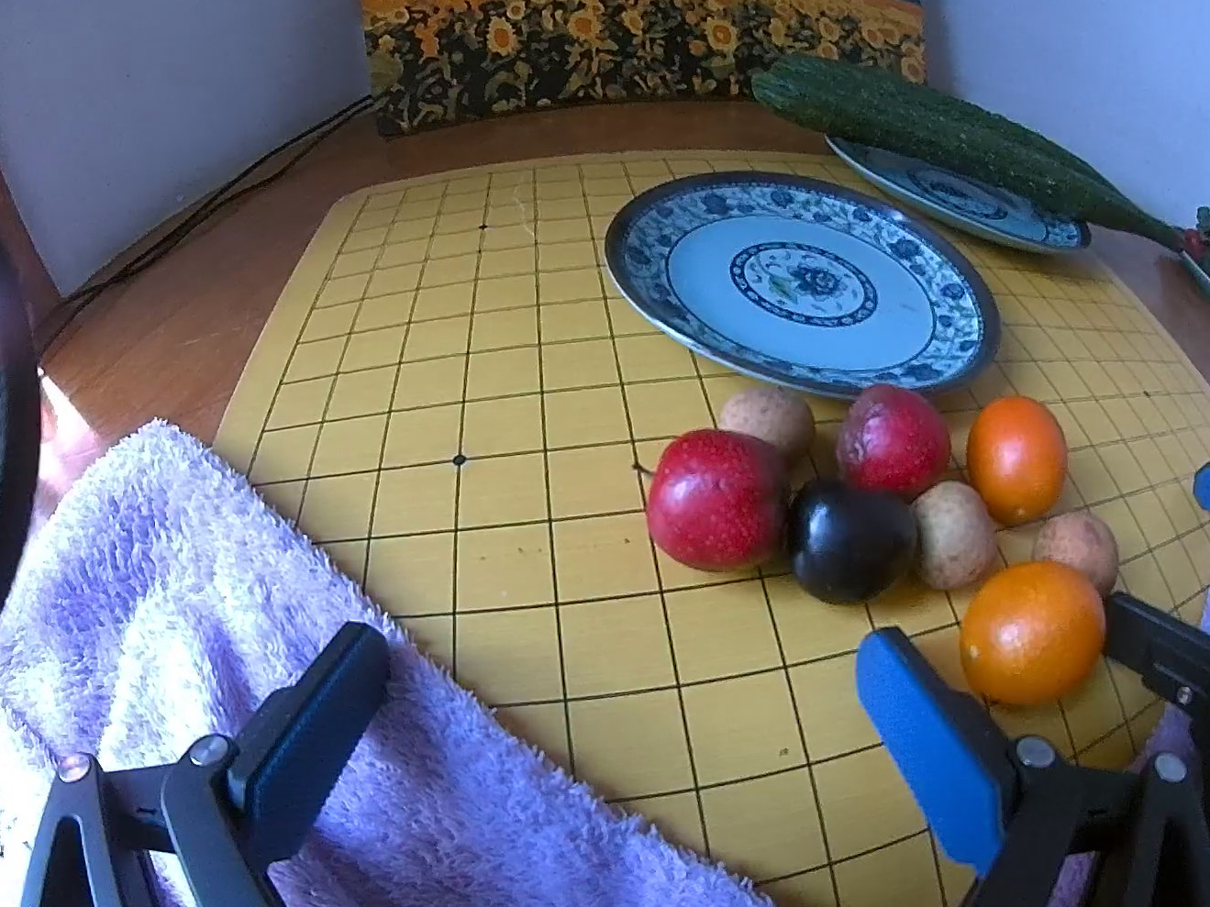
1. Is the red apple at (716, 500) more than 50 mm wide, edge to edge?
no
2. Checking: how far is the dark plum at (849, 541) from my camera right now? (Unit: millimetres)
Maybe 107 mm.
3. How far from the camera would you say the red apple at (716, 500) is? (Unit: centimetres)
The camera is 10.8 cm from the red apple at (716, 500).
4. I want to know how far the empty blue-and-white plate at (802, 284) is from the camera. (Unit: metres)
Roughly 0.192 m from the viewpoint.
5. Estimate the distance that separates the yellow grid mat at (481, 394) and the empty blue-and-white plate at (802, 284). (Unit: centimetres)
Close to 12.1 cm.
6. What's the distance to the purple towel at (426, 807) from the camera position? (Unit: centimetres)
Around 8.7 cm.
